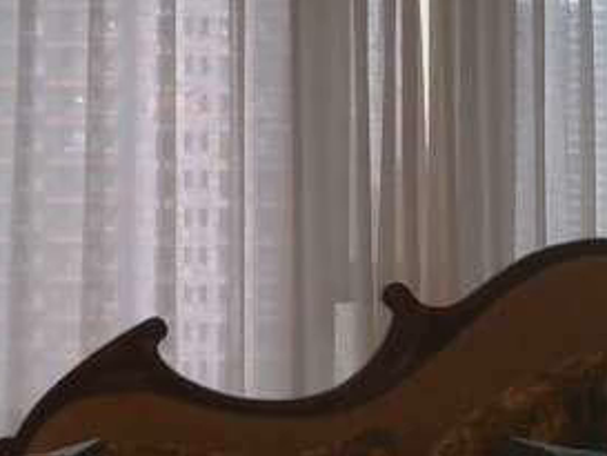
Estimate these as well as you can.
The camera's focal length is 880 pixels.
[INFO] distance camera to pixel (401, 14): 2.7 m
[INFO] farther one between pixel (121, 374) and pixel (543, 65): pixel (543, 65)
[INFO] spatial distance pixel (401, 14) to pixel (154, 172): 0.9 m
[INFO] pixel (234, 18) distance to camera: 2.6 m
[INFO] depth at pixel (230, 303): 2.6 m
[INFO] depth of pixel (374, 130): 2.7 m
